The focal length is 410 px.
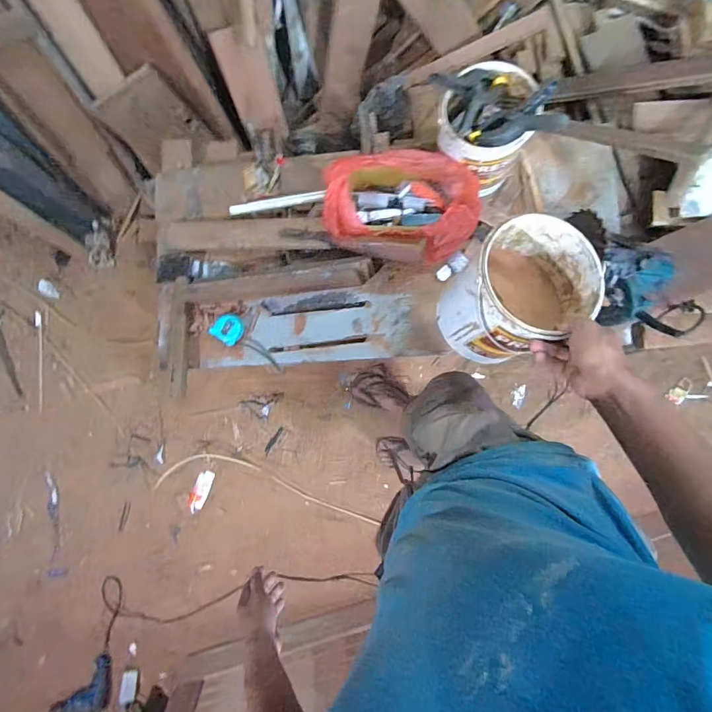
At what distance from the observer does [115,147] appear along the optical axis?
129.2 centimetres

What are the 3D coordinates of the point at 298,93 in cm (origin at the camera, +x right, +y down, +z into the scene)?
(-19.6, -89.2, 139.1)

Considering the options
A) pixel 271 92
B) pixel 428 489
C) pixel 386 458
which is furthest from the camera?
pixel 386 458

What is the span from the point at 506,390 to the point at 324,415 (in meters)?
0.68

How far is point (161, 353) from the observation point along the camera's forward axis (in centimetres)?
102.5

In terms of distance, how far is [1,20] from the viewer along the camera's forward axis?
94.0cm

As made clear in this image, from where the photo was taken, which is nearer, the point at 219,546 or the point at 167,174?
the point at 167,174

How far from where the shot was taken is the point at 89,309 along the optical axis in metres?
1.59

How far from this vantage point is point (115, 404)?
1583mm

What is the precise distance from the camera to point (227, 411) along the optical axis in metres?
1.54

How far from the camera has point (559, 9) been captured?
40.02 inches

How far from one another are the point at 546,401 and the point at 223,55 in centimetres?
147.1

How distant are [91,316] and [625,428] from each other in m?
1.77

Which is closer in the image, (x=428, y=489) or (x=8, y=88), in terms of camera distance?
(x=428, y=489)

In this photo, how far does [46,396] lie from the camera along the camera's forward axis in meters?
1.65

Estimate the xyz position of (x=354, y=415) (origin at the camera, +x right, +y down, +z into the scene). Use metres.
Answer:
(-0.006, 0.215, 1.489)

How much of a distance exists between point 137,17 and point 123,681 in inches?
87.58

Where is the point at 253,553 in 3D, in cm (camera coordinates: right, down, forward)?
(-38.2, 73.4, 152.3)

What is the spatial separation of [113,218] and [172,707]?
1.73 meters

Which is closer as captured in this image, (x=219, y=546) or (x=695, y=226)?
(x=695, y=226)

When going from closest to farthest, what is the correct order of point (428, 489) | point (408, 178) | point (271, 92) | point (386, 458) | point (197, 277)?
1. point (428, 489)
2. point (408, 178)
3. point (197, 277)
4. point (271, 92)
5. point (386, 458)

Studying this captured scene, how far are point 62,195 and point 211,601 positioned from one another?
5.129 feet

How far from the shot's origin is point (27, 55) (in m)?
1.05
